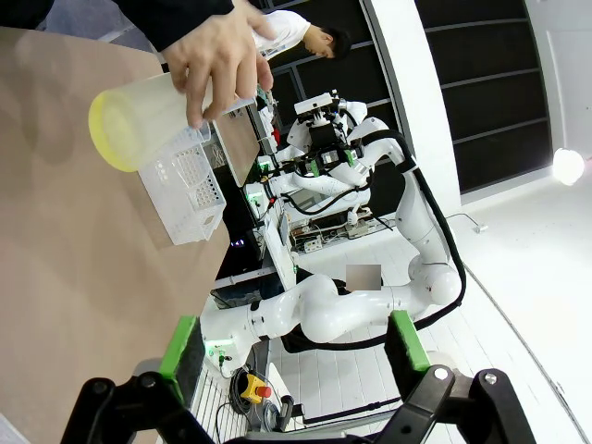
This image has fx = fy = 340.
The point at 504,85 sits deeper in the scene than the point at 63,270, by 12 feet.
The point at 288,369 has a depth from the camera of 10 feet.
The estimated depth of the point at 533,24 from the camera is 11 feet.
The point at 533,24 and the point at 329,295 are 17 feet apart.
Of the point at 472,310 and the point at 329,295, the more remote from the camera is the point at 472,310.
